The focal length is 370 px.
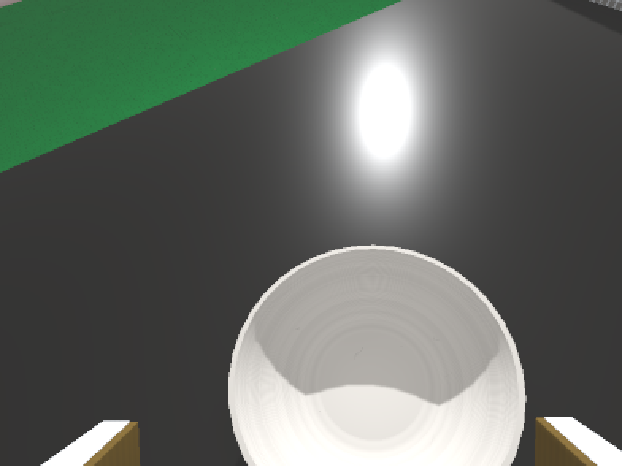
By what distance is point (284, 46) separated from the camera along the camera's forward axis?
2306 millimetres

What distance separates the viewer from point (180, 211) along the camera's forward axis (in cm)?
33.5

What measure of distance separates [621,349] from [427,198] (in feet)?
0.539

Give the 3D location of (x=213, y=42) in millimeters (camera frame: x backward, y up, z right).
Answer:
(-2471, 1228, -621)

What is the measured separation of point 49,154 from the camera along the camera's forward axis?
41.8cm

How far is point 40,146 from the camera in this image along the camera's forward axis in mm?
1998

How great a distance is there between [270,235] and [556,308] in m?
0.213

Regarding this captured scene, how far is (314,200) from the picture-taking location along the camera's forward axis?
12.59 inches

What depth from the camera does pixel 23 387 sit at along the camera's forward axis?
25.4 cm

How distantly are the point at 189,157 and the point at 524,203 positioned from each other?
312 mm

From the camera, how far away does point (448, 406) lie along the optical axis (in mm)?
197

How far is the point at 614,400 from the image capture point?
19.2cm

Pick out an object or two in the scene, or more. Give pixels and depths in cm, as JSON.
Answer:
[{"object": "bowl", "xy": [376, 395], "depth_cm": 21.0}]

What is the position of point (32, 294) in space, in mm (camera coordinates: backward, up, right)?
(-302, -49, -220)
